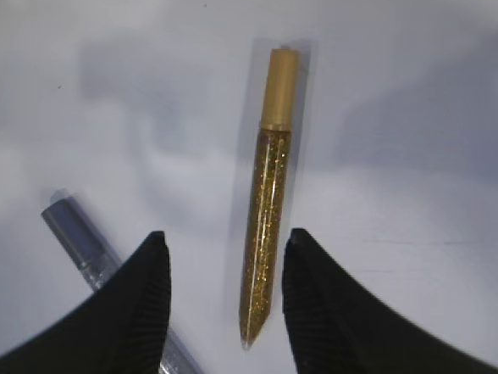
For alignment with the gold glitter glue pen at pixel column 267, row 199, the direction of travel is right.
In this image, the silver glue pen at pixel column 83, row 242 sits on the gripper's left.
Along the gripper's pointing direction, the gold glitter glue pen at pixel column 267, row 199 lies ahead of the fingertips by 0.05m.
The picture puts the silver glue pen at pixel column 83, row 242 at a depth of 0.19m.
